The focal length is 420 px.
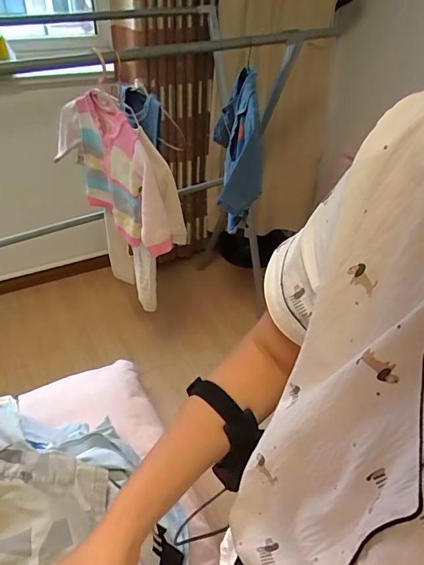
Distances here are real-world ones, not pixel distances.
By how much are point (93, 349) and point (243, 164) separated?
122.3 cm

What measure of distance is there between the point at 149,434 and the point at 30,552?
1.479 feet

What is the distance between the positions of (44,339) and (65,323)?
0.119 metres

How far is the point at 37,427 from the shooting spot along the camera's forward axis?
3.180 ft

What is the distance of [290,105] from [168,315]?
111.4cm

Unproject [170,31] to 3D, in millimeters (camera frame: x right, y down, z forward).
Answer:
(-161, -983, 1626)

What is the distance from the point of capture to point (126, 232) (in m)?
1.099

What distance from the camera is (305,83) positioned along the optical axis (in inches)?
66.04

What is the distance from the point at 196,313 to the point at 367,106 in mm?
1215

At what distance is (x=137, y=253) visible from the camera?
1.206 meters

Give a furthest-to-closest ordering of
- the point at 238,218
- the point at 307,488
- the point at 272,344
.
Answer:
the point at 238,218
the point at 272,344
the point at 307,488

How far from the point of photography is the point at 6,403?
1.040 meters

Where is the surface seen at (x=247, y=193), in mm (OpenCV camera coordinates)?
(99, -245, 1142)

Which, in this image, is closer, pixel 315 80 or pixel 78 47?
pixel 315 80

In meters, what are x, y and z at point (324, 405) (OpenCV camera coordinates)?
(0.080, 0.087, 0.295)

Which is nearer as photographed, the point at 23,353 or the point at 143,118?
the point at 143,118

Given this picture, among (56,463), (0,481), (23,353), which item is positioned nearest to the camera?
(0,481)

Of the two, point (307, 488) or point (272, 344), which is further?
point (272, 344)

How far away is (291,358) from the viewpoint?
427mm

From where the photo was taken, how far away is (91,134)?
40.14 inches

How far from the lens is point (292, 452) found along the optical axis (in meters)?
0.320

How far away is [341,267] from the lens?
0.295 m

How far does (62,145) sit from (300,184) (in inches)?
47.24
